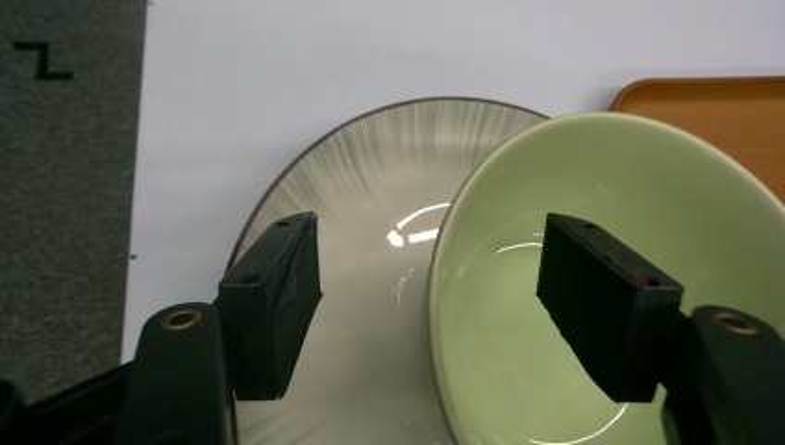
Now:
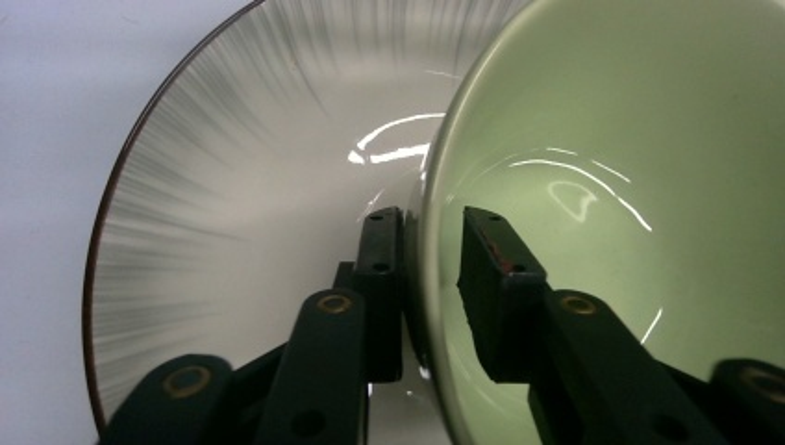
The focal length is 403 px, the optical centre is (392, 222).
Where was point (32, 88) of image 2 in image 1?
[179, 186]
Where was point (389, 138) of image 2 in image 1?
[422, 220]
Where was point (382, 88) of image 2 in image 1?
[417, 184]
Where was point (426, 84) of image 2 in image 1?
[450, 181]
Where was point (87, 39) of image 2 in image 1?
[216, 153]
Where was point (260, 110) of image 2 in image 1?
[329, 200]
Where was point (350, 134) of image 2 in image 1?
[392, 218]
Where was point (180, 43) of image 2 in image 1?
[275, 154]
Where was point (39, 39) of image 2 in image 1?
[188, 155]
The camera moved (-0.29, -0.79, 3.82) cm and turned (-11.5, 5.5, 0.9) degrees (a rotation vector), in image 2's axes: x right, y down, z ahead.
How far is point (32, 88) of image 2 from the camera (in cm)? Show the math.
Same point in image 1: (179, 186)
Lens distortion: small
Without the rotation = (179, 186) rotated by (11.5, -5.5, -0.9) degrees = (115, 101)
Parallax in x = 115 − 32 = 83 px
Pixels from centre = 115 − 392 = -277 px
Depth = (focal length × move right − pixels from centre × move ahead) / parallax = (403 × (-0.29) − (-277) × 3.82) / 83 = (-116.87 − (-1058.14)) / 83 = 941.27 / 83 = 11.3 cm
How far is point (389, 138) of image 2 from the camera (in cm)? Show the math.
Same point in image 1: (422, 220)
Lens distortion: small
Without the rotation = (422, 220) rotated by (11.5, -5.5, -0.9) degrees = (383, 138)
Parallax in x = 383 − 389 = -6 px, too small to triangulate
Depth ≈ 12.8 cm
